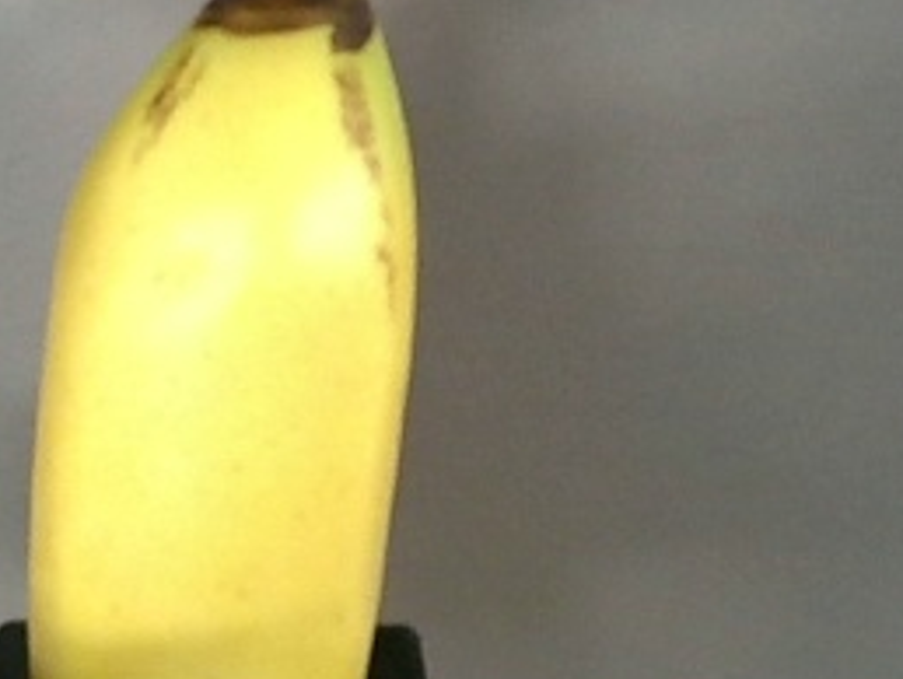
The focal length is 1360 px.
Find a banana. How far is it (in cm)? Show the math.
Location: (232, 288)
Opposite edges: (31, 483), (386, 518)
Apparent size = √((386 − 31)² + (518 − 483)²) = 357 px
Actual size ≈ 3.5 cm
Distance from the camera = focal length × actual size / apparent size = 1360 × 3.5 / 357 = 13.3 cm
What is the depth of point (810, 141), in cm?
19.8
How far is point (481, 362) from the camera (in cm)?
21.0
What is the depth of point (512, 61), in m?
0.196
